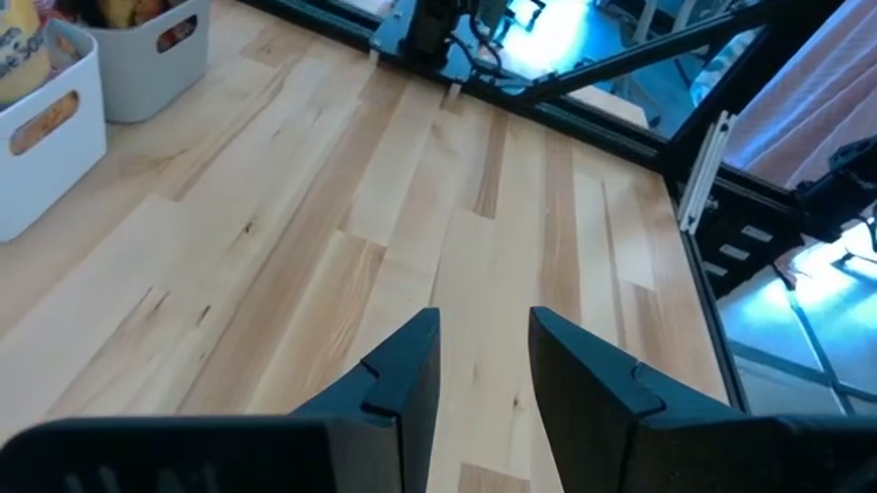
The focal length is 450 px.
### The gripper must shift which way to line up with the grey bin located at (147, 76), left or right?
left

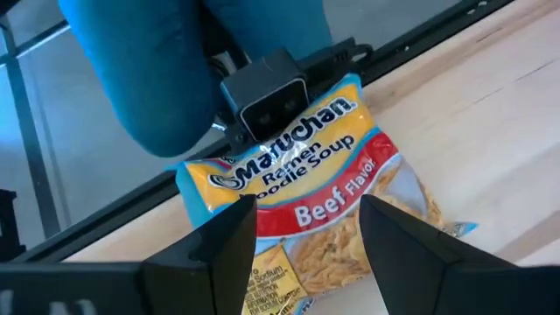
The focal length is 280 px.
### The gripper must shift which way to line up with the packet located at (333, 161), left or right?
right

